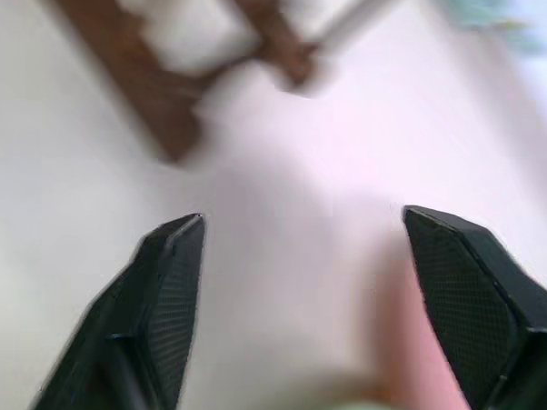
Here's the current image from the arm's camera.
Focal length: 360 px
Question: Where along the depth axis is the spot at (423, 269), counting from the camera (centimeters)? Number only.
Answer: 9.3

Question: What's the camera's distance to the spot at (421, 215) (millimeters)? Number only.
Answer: 93

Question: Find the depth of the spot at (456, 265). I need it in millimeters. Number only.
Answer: 74

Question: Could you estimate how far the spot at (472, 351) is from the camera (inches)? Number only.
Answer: 2.7

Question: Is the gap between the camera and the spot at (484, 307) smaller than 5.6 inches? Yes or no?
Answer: yes

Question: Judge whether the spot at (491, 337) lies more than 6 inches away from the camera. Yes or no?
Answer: no

